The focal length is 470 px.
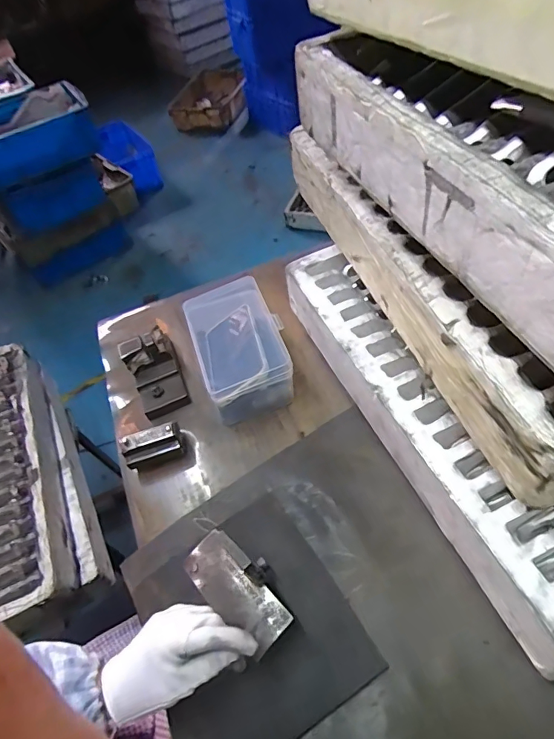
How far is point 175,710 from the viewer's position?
424 mm

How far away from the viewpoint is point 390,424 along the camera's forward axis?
1.659 feet

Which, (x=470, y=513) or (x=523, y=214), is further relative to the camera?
(x=470, y=513)

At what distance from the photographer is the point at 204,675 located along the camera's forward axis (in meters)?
0.402

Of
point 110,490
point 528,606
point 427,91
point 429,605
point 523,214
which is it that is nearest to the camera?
point 523,214

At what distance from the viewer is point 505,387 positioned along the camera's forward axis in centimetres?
33.6

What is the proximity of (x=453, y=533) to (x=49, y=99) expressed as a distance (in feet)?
6.711

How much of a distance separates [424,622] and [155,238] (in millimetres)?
2336

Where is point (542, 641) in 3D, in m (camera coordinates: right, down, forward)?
(0.207, 0.212, 0.362)

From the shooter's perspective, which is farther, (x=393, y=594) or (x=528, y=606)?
(x=393, y=594)

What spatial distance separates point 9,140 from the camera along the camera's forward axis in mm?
1640

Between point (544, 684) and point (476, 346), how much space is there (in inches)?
12.15

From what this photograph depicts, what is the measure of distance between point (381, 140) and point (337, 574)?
41.7 centimetres

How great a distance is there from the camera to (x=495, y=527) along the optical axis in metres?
0.411

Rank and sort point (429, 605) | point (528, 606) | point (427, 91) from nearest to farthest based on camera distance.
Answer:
point (528, 606) < point (427, 91) < point (429, 605)

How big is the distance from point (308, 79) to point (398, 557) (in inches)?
19.44

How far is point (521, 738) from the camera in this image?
39.2 centimetres

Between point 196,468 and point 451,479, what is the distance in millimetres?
307

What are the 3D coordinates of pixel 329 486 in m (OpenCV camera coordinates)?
(0.062, 0.138, 0.548)

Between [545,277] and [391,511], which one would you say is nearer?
[545,277]

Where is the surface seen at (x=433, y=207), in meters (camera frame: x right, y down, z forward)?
(0.112, -0.116, 0.334)

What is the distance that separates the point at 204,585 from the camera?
0.454 metres

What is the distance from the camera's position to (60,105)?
176.8cm
